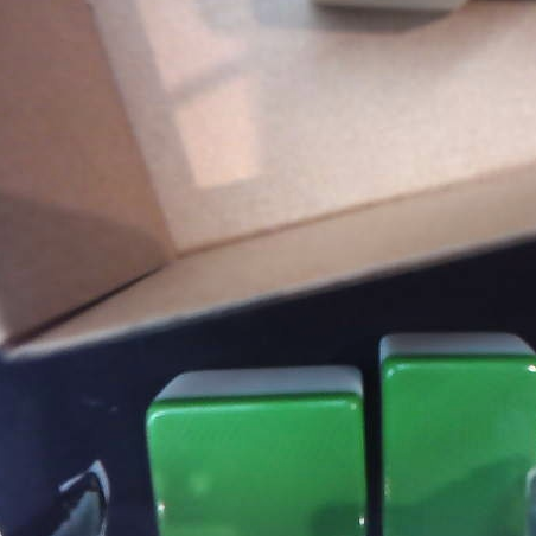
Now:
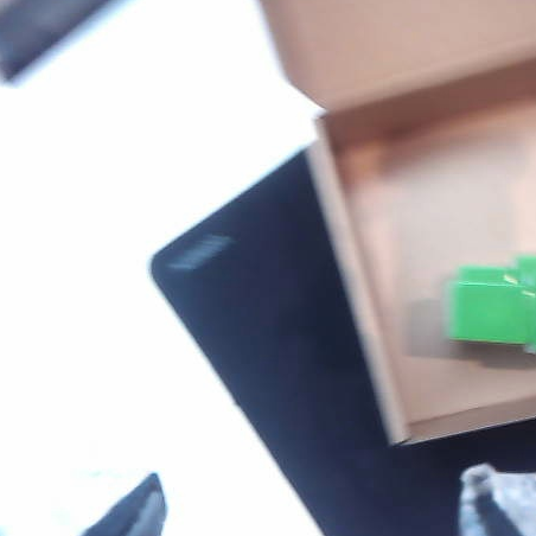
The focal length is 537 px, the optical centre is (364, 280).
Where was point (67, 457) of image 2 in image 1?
out of view
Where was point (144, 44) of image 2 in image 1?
out of view
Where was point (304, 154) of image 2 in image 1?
out of view
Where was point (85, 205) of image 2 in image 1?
out of view
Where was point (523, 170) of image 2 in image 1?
out of view
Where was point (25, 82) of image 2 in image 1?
out of view
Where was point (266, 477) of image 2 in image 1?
out of view
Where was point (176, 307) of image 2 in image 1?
out of view
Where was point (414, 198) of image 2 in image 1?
out of view
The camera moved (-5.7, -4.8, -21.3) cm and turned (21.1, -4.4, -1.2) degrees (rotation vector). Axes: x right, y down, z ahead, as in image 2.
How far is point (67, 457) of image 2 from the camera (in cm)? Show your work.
Match in image 1: out of view, so can't triangulate
Depth by eye ≈ 33.9 cm
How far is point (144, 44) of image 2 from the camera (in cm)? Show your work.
Match in image 1: out of view, so can't triangulate
Depth by eye ≈ 38.8 cm
